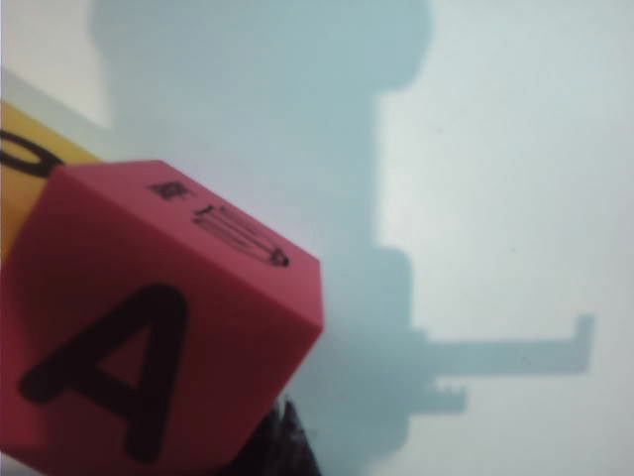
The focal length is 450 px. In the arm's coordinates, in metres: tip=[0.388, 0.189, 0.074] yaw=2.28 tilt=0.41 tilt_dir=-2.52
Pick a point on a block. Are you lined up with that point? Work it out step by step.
Block: pixel (161, 314)
Spot straight below the gripper: (288, 345)
Offset right in the picture ≈ -0.018 m
Offset up in the picture ≈ 0.028 m
Picture right, in the arm's axes = (cos(yaw), sin(yaw)) = (cos(2.28), sin(2.28)) = (-0.651, 0.759)
Picture up, in the arm's axes = (-sin(yaw), cos(yaw)) = (-0.759, -0.651)
Move = offset right × picture right + offset up × picture up = -0.018 × (-0.651, 0.759) + 0.028 × (-0.759, -0.651) = (-0.010, -0.032) m
Target = tip + move = (0.388, 0.189) + (-0.010, -0.032) = (0.378, 0.157) m
Length of the move = √((-0.010)² + (-0.032)²) = 0.034 m
Lined up (within 0.02 m)? 0.034 ≥ 0.02, so no
